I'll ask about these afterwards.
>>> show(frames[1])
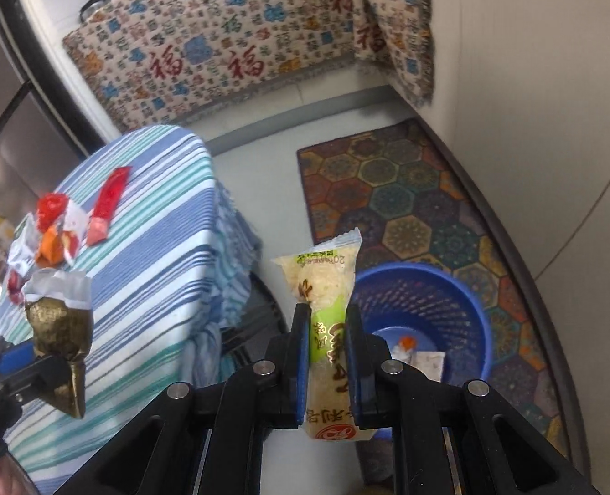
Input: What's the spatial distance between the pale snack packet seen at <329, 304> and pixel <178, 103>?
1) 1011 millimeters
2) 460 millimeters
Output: 1)
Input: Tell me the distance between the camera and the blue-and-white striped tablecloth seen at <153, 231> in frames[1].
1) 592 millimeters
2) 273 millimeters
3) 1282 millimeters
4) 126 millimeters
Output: 2)
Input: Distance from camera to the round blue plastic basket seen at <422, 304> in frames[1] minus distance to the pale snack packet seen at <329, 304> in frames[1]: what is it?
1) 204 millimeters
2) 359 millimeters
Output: 2)
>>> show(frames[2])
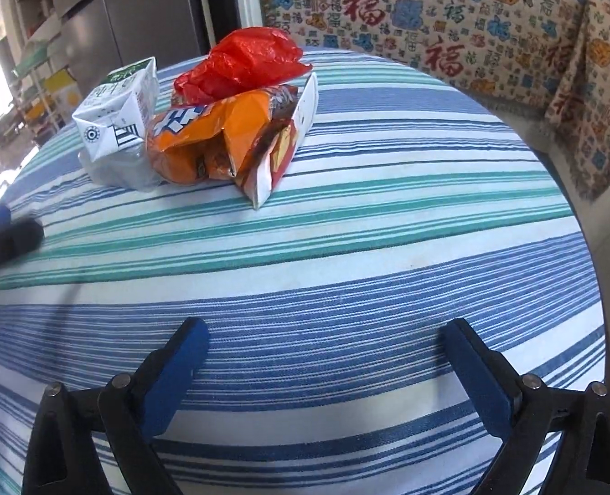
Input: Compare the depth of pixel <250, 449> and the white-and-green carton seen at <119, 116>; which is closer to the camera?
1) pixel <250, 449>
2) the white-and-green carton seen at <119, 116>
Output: 1)
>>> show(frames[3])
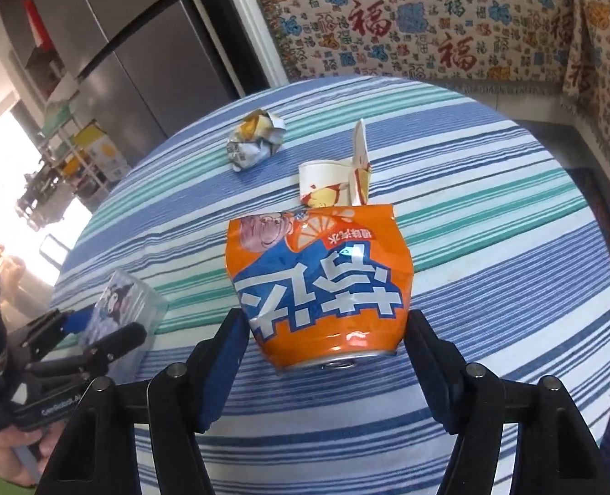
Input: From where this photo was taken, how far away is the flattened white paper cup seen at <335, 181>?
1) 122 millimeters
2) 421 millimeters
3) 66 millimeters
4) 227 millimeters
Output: 4)
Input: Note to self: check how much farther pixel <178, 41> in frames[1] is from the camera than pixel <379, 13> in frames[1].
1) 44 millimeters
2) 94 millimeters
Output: 2)
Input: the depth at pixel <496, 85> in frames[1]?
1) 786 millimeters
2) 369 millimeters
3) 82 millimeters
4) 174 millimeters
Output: 2)
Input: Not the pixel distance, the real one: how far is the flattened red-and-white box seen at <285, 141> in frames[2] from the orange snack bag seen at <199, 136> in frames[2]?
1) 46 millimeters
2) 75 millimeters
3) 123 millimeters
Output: 1)
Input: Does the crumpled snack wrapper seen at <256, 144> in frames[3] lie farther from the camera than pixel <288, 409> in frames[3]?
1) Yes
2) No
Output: 1)
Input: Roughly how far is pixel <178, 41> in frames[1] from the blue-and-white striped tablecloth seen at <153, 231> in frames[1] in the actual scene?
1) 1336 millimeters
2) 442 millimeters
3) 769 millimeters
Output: 3)
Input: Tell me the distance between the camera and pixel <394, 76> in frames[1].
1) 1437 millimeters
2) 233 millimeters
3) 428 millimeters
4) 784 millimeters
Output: 4)
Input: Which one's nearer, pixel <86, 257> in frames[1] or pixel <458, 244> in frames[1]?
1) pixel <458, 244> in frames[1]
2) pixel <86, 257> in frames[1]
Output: 2)
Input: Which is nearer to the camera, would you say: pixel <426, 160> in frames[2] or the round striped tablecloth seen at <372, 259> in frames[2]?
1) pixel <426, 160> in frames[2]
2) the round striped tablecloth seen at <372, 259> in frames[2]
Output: 2)
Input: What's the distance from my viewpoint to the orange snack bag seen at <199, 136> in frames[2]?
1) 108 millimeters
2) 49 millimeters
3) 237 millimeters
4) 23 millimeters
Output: 1)
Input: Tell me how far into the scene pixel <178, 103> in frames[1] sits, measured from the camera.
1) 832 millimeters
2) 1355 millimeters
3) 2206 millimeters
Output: 1)
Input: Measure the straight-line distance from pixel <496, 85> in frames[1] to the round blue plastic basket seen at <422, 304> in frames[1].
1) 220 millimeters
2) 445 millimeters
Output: 2)
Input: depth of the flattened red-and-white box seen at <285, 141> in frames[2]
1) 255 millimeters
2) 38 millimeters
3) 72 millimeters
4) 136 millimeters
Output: 4)
